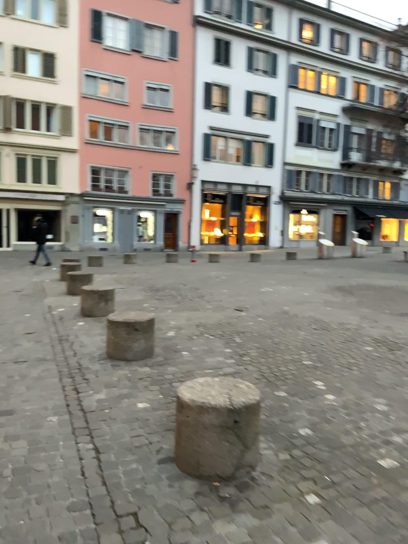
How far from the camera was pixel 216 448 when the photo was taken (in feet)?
7.73

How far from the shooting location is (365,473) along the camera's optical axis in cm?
247

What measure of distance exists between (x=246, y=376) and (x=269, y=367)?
0.99ft

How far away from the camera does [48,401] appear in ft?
10.8

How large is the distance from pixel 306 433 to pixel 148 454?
3.34ft

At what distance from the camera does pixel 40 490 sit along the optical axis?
2234mm

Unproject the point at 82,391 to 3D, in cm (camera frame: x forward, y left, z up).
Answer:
(353, 93, -97)

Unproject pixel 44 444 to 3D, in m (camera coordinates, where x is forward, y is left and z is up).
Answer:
(2.69, 0.94, -1.05)

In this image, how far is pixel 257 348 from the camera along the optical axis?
4.69 m

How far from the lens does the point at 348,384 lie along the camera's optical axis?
3805 millimetres

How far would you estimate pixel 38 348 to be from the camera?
4434 mm

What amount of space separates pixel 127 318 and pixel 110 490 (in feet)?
7.51

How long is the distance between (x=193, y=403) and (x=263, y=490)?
0.55 m

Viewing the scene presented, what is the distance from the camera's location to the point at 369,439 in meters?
2.85

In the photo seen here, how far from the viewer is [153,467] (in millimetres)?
2475

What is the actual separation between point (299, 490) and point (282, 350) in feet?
7.89

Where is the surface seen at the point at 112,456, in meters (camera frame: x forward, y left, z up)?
(2.58, 0.51, -1.08)
